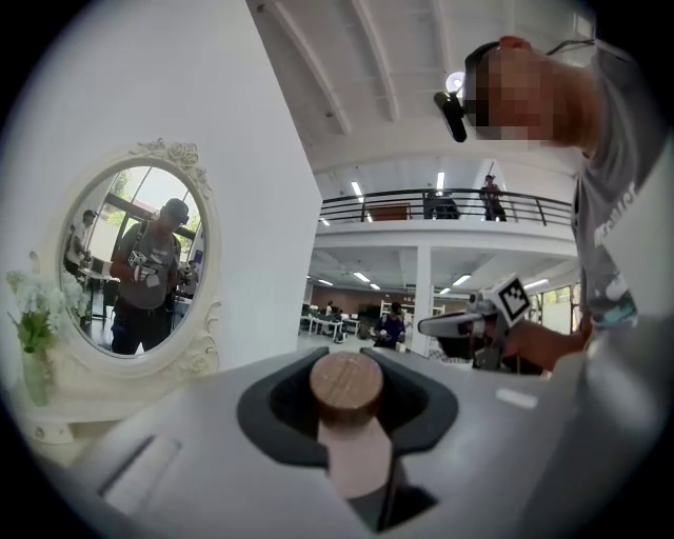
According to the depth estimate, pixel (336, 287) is 632 centimetres from the camera.
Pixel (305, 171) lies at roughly 99 centimetres from the camera.
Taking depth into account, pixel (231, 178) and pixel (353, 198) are 340 centimetres apart.
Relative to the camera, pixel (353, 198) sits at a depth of 355 centimetres.
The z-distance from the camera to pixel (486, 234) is 205 centimetres.
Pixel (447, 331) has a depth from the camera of 21 centimetres.
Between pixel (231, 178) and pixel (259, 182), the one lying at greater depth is pixel (259, 182).
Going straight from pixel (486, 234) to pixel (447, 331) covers 300 centimetres.
